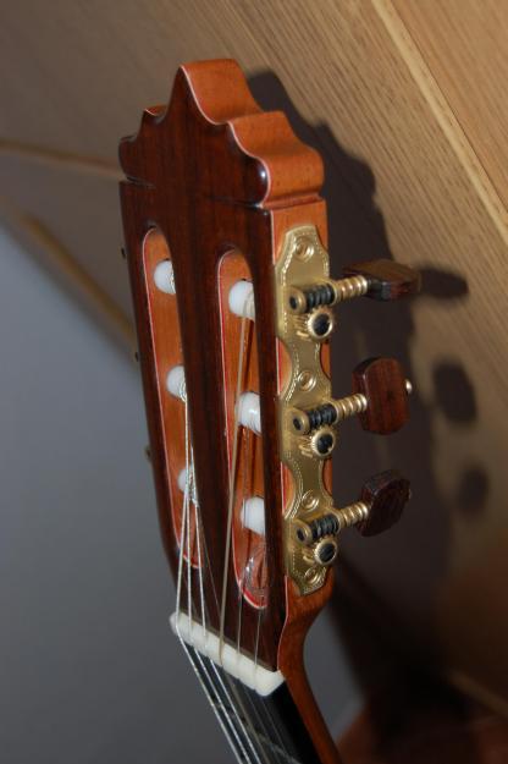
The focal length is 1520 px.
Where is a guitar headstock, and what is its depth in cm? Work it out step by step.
Pixel: (247, 363)
Edges: (217, 65), (276, 671)
Size in the image = sqrt((276 - 217)^2 + (671 - 65)^2) = 609 px
True size: about 19.5 cm
Distance = focal length * true size / size in the image = 1520 * 19.5 / 609 = 48.7 cm
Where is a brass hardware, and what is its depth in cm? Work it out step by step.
Pixel: (301, 397)
Edges: (301, 229), (304, 592)
Size in the image = sqrt((304 - 301)^2 + (592 - 229)^2) = 363 px
True size: about 11.1 cm
Distance = focal length * true size / size in the image = 1520 * 11.1 / 363 = 46.5 cm
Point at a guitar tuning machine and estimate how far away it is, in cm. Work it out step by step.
Pixel: (319, 401)
Edges: (315, 229), (315, 588)
Size in the image = 588 - 229 = 359 px
True size: about 11.0 cm
Distance = focal length * true size / size in the image = 1520 * 11.0 / 359 = 46.6 cm
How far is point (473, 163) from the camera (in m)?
0.448
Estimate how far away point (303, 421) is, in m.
0.461
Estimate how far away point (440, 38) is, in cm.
42.5
